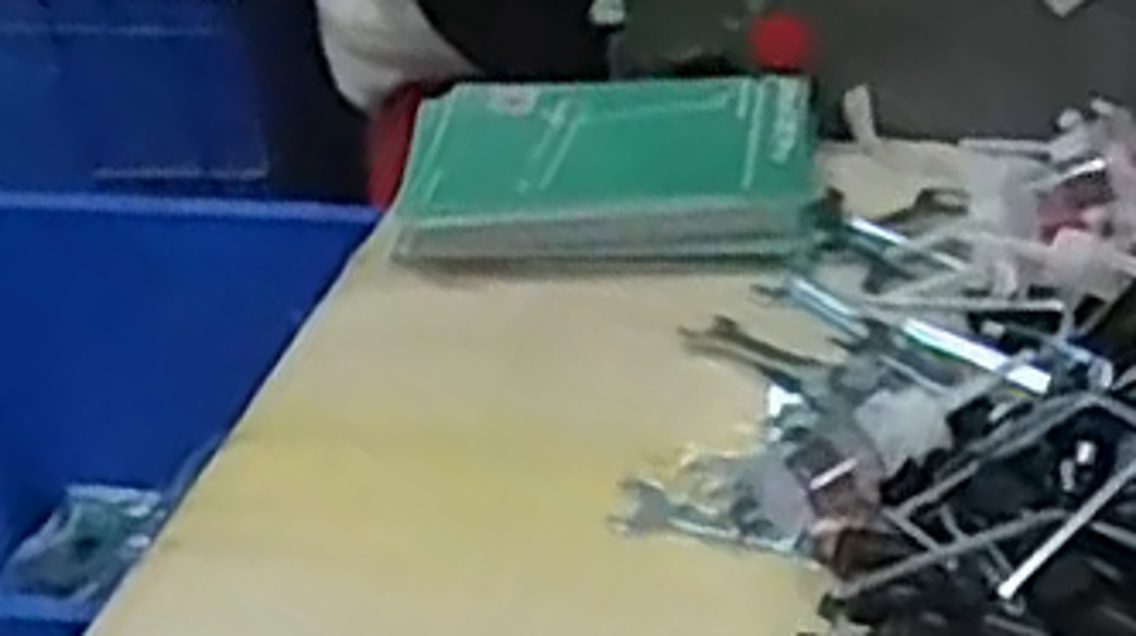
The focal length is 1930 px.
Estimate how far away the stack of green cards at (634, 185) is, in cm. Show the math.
Endpoints: (396, 193), (826, 179)
True size ≈ 19.8 cm
Apparent size = √((826 − 396)² + (193 − 179)²) = 430 px
Distance from the camera = focal length × true size ÷ apparent size = 1930 × 19.8 ÷ 430 = 88.9 cm
